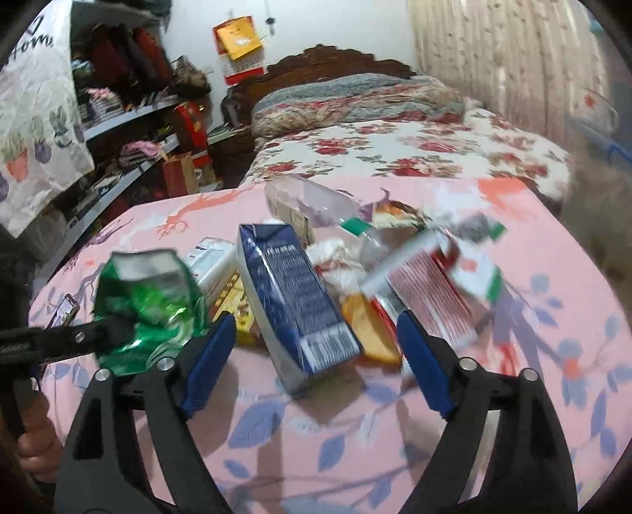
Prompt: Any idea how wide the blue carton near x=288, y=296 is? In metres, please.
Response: 0.051 metres

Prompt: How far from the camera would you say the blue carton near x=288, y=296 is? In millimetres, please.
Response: 150 millimetres

